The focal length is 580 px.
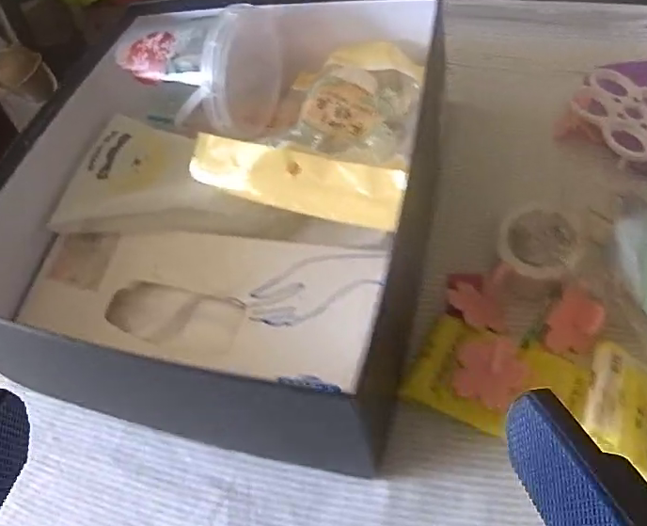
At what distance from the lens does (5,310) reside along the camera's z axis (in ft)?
1.234

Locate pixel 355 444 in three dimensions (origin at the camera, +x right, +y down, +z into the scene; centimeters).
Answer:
(1.6, 8.4, 25.9)

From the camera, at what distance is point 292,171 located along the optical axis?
33.8cm

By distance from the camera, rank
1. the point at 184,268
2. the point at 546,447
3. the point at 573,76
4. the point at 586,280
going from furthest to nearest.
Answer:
the point at 573,76 → the point at 184,268 → the point at 586,280 → the point at 546,447

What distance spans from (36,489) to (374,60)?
0.401 m

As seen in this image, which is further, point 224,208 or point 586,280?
point 224,208

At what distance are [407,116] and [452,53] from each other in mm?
167

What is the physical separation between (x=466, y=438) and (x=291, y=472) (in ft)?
0.332

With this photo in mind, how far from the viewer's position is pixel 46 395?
37.0 centimetres

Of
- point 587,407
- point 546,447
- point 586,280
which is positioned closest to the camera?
point 546,447

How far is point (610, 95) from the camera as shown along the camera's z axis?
0.422 meters

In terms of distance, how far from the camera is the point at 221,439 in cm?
31.7

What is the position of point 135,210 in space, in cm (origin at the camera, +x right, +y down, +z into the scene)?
(-13.5, -3.7, 40.1)

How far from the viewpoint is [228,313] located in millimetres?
366

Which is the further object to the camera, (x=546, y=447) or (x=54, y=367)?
(x=54, y=367)

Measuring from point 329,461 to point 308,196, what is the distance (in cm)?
14.8

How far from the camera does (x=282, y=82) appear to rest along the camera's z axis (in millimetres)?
493

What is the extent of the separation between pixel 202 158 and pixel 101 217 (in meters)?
0.102

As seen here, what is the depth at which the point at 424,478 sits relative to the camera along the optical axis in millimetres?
305

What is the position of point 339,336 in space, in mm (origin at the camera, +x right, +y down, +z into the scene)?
(10, 43, 340)

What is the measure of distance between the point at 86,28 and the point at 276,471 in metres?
1.517

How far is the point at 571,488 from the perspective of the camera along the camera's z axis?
86 millimetres

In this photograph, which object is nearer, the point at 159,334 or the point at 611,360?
the point at 611,360
